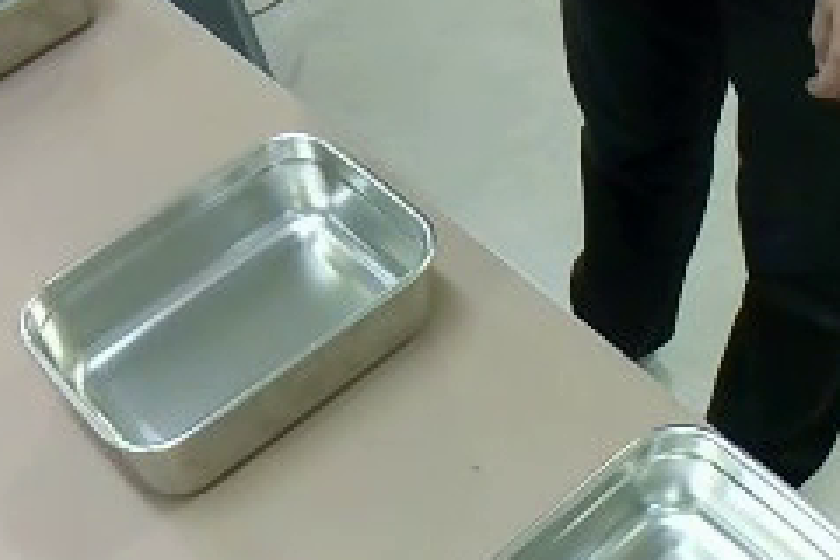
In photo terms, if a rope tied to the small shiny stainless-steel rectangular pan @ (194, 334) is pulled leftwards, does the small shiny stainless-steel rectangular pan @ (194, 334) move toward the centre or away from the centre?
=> Away from the centre.
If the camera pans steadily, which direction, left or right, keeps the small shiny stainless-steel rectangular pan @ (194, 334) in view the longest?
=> Left.
